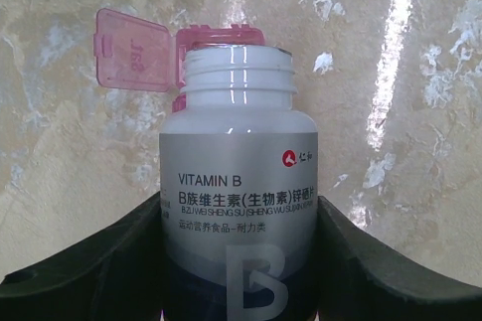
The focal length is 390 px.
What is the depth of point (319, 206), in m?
0.127
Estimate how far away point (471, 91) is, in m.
0.184
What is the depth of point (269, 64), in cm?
11.6
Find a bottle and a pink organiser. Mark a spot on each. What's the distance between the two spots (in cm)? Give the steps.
Bottle: at (239, 153), depth: about 10.5 cm
Pink organiser: at (139, 55), depth: about 15.0 cm
Gap in the image plane: about 5.5 cm
Depth gap = 15.0 - 10.5 = 4.5 cm
Total distance = sqrt(gap in the image plane^2 + depth gap^2) = sqrt(5.5^2 + 4.5^2) = 7.1 cm
